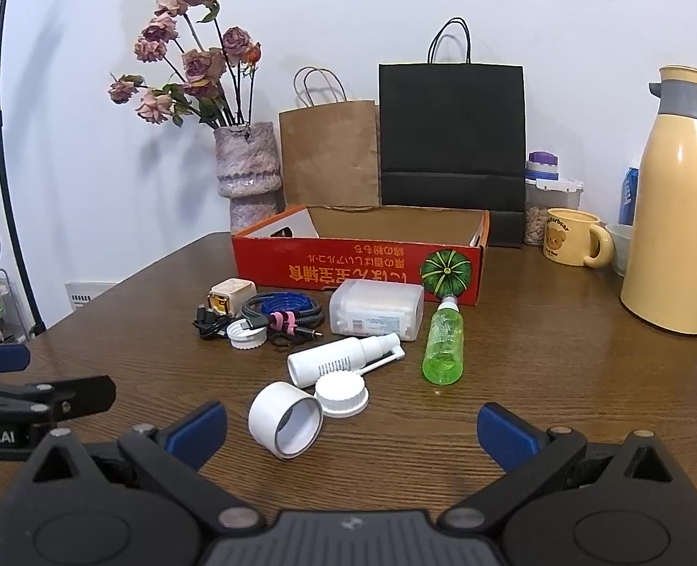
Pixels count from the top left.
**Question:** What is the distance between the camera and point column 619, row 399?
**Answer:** 0.250 m

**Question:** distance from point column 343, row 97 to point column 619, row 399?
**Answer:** 0.719 m

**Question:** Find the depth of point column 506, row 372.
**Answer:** 0.304 m

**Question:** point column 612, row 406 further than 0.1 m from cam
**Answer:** Yes

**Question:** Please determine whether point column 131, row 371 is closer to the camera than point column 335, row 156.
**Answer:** Yes

